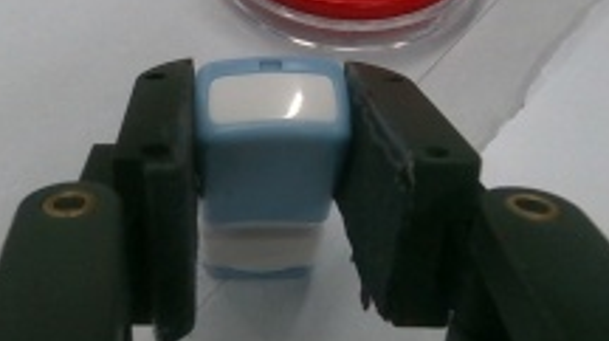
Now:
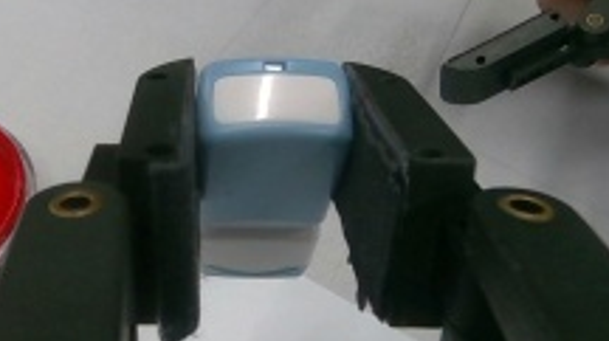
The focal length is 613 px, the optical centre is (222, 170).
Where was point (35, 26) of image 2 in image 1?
out of view
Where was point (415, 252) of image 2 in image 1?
on the gripper
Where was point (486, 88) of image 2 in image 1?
moved
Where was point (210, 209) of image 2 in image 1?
moved
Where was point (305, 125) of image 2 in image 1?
moved
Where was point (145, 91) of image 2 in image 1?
on the gripper
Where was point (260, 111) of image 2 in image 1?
moved
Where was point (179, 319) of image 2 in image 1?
on the gripper
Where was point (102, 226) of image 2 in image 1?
on the gripper
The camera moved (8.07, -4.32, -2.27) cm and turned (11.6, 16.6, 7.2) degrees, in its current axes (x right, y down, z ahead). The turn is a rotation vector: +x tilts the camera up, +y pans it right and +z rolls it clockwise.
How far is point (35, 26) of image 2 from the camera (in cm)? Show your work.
Same point in image 1: out of view, so can't triangulate
Estimated depth ≈ 28.0 cm
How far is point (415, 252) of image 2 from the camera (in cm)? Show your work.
Same point in image 1: it moves with the camera, so can't triangulate
Estimated depth ≈ 8.6 cm
